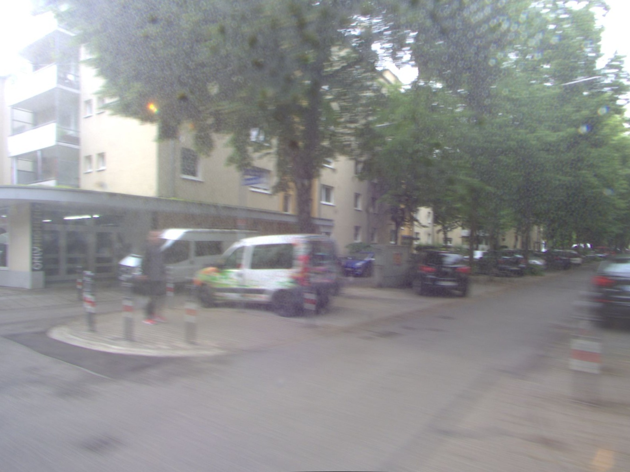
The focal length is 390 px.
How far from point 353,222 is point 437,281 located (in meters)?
21.4

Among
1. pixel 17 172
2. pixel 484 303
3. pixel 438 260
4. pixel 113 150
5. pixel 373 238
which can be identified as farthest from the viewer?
pixel 373 238

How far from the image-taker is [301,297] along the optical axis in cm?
818

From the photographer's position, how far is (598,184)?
2364cm

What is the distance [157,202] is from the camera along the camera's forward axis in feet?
52.4

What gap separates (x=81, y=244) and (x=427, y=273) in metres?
20.8

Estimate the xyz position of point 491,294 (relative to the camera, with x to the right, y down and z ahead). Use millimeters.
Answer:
(6113, 1948, 12987)

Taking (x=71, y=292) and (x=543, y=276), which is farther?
(x=543, y=276)

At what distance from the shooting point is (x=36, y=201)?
47.7 ft

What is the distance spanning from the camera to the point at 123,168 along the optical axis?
1905 cm

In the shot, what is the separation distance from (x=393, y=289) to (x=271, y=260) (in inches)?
220

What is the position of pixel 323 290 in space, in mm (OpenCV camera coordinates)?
(200, 1177, 8600)

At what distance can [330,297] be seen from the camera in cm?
884

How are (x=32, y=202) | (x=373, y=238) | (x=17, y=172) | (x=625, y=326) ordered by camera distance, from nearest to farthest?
(x=625, y=326)
(x=32, y=202)
(x=17, y=172)
(x=373, y=238)

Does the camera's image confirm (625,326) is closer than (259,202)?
Yes

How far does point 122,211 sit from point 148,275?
41.4 ft

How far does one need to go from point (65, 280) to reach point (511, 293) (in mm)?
16740

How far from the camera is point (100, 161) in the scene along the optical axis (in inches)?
801

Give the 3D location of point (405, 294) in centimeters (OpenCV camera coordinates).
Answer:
(302, 187, 1262)

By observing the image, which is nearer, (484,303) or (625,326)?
(625,326)

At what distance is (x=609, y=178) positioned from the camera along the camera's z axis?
1012 inches

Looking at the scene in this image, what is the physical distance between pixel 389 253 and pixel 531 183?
12263 mm

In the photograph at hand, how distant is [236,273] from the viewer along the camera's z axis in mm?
9370
